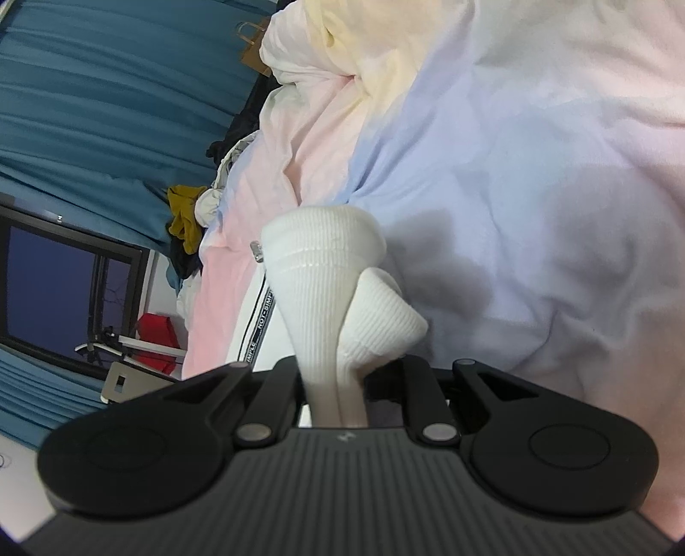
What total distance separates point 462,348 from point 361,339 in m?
0.067

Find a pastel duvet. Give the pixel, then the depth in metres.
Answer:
(492, 180), 0.142 metres

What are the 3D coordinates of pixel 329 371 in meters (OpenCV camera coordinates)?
(-0.006, 0.029, 0.089)

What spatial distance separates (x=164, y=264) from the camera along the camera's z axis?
1.494 metres

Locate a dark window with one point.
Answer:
(47,282)

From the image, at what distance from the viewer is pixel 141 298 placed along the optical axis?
1494 millimetres

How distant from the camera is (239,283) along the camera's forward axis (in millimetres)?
415

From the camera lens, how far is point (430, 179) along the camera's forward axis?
0.595ft

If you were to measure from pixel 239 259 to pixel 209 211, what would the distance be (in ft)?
2.290

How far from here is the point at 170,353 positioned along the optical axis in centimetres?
132.8

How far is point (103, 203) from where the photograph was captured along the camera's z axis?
3.872 ft

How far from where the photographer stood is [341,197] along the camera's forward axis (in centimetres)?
26.8

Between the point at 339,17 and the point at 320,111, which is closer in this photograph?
the point at 339,17

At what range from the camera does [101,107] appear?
1.072 metres

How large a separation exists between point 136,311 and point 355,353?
188.3 cm

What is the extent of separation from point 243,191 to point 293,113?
133 mm

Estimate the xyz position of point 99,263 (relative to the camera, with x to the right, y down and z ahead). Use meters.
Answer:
(-1.471, -0.037, 1.463)

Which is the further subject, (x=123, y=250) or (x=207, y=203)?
(x=123, y=250)

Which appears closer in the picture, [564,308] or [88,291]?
[564,308]
